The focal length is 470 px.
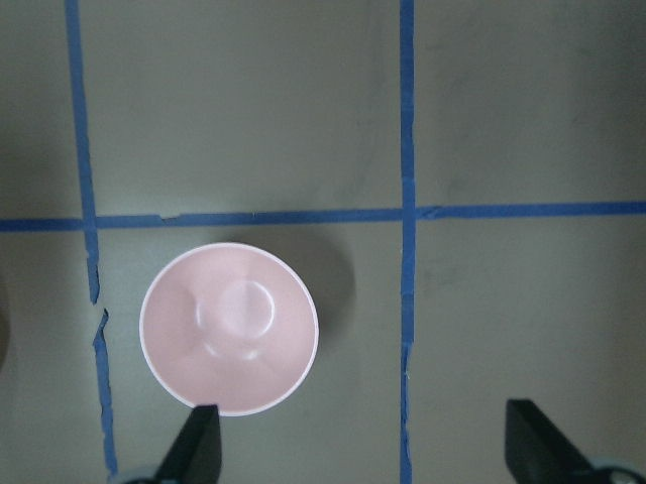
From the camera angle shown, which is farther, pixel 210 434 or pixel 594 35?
pixel 594 35

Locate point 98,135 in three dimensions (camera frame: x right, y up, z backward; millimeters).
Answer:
(-166, 80, -344)

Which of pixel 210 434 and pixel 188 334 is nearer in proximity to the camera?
pixel 210 434

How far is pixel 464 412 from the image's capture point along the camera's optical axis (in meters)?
0.373

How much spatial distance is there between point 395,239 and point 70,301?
255 millimetres

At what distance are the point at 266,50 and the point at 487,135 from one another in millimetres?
171

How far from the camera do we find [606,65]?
1.098ft

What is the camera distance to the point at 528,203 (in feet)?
1.146

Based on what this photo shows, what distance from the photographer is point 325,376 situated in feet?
1.215

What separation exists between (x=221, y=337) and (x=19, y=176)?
0.632ft

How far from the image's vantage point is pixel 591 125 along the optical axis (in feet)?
1.118

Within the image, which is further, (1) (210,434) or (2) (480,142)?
(2) (480,142)

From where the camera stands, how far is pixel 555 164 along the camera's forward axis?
345 millimetres

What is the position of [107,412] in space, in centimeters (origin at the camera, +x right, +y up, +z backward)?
(-17.4, -13.6, -37.5)

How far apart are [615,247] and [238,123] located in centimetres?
29.7

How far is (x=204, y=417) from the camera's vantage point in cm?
13.4

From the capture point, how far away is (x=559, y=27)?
33.1cm

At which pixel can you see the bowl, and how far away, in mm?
(229, 328), 361 mm
